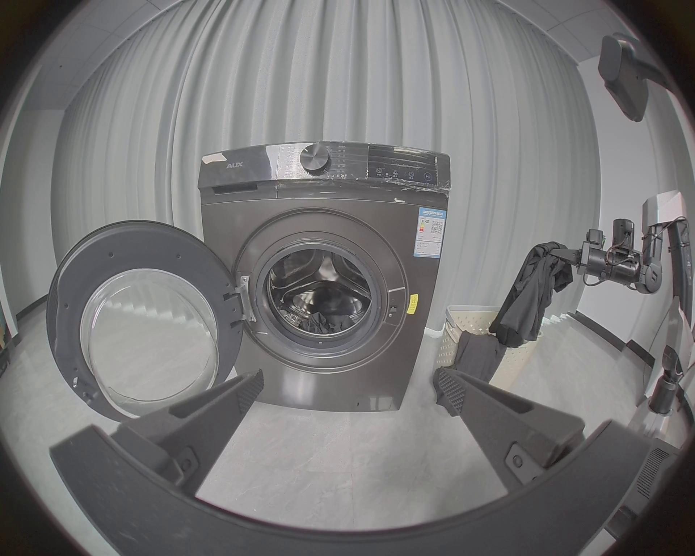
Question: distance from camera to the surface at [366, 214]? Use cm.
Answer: 39.6 cm.

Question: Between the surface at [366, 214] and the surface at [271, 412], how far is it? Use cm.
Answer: 77.2 cm.

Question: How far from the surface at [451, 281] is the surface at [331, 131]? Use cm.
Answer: 106.6 cm.

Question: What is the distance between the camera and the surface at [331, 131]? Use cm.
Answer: 80.3 cm.

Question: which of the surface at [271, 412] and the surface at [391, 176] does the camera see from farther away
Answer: The surface at [271, 412].

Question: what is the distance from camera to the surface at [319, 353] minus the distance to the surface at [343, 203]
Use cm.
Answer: 14.1 cm.

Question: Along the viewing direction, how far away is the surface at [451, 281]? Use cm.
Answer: 103.6 cm.

